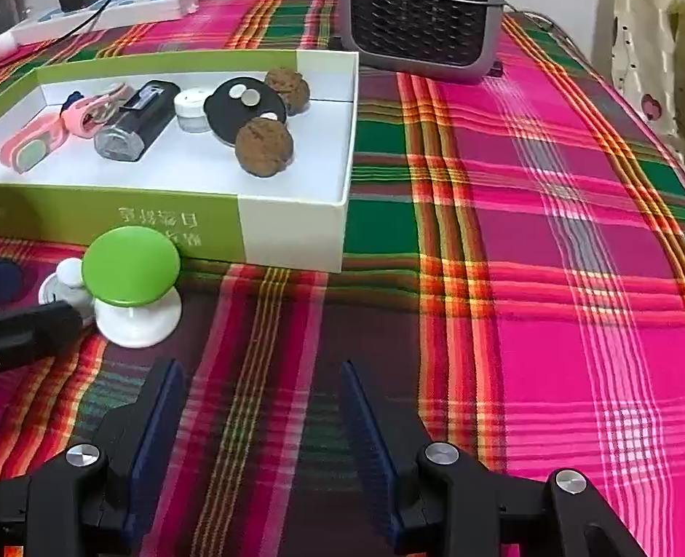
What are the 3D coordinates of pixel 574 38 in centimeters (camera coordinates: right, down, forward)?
(37.5, -35.0, 54.9)

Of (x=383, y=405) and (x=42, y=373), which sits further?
(x=42, y=373)

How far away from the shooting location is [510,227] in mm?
201

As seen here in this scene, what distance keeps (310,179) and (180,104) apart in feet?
0.30

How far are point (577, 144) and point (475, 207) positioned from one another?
0.12 meters

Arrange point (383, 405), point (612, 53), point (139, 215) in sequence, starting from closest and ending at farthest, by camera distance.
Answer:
1. point (383, 405)
2. point (139, 215)
3. point (612, 53)

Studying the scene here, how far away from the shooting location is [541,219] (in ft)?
0.68

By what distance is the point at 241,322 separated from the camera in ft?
0.53

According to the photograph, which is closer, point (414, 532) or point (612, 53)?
point (414, 532)

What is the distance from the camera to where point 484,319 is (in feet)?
0.55

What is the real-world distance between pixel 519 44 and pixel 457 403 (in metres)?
0.40

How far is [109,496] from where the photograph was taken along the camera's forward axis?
6.5 cm

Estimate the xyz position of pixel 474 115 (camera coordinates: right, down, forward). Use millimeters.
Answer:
(89, -103, 269)

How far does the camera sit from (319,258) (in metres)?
0.17

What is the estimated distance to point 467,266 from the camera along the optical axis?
0.18 m

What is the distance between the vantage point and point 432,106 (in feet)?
0.88

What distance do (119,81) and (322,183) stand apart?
17.4 centimetres

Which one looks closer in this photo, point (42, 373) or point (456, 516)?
point (456, 516)

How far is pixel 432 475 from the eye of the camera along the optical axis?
0.08m

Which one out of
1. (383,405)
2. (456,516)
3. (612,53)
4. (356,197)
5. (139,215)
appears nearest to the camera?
(456,516)

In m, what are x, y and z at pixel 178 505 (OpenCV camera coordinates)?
(-0.046, 0.069, 0.115)

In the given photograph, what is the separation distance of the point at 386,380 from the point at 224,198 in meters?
0.08

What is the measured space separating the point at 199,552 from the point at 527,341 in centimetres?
13.3
